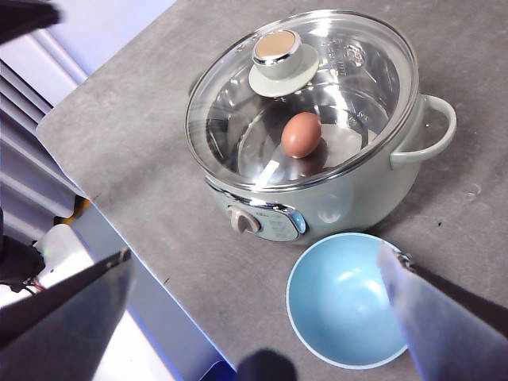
A crop window starts centred on the image; to move it farther from the lid, should it slide left or right?
Left

If some code reports x(the lid) > x(the knob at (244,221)) for this photo, which way across the image, left or right, does its x-axis run?
Right

